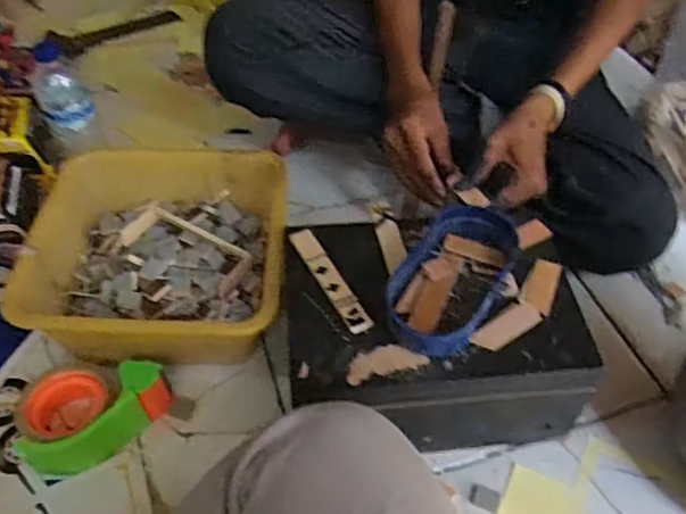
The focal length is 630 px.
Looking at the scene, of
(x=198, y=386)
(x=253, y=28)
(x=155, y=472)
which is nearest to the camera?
(x=155, y=472)

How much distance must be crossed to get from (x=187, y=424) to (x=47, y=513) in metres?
0.15

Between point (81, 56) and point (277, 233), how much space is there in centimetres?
71.1

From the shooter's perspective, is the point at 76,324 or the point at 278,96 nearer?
the point at 76,324

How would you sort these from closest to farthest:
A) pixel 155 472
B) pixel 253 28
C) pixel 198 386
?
pixel 155 472 → pixel 198 386 → pixel 253 28

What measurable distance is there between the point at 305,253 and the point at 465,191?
197mm

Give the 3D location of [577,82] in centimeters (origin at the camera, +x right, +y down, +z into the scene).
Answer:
(27.9, -20.8, 75.5)

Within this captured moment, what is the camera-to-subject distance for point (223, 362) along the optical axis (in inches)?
28.10

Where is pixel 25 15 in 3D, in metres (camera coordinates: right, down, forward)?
(-0.623, -0.474, 1.241)

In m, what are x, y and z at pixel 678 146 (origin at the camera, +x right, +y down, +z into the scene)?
(0.441, -0.146, 0.833)

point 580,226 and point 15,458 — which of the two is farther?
point 580,226

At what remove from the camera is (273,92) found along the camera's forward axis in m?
0.78

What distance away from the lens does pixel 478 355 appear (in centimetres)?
56.6

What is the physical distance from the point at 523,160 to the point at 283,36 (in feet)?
1.08

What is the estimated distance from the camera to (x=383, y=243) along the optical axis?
654 mm

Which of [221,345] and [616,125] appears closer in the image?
[221,345]

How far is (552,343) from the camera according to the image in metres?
0.57

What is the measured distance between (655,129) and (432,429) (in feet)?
1.75

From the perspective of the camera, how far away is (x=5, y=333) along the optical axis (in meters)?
0.73

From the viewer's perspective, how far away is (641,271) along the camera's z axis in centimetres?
81.1

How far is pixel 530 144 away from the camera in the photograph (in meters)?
0.69

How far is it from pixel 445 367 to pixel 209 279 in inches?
11.57

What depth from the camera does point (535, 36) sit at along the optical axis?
2.776 feet
